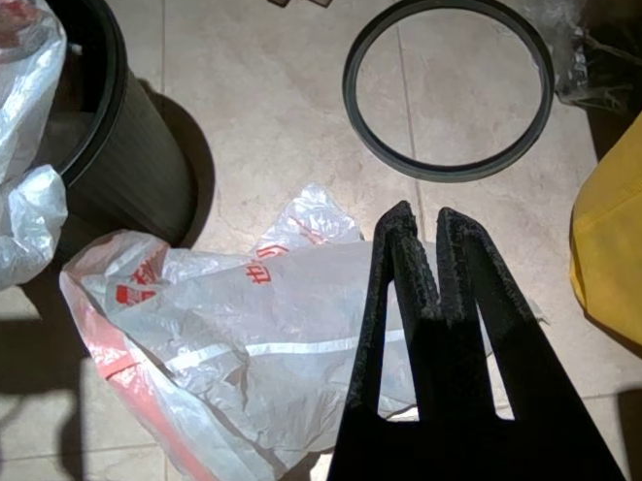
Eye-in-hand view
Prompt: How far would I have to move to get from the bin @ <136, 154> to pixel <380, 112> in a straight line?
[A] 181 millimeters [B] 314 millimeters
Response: B

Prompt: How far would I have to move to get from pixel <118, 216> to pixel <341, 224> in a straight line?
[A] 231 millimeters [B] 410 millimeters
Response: A

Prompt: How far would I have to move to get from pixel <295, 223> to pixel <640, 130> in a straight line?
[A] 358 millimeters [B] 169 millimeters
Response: A

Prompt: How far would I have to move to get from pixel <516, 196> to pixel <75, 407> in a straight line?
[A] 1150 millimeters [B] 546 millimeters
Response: B

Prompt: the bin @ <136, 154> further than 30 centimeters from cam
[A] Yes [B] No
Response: A

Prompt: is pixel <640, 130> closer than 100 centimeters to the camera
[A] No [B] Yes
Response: B

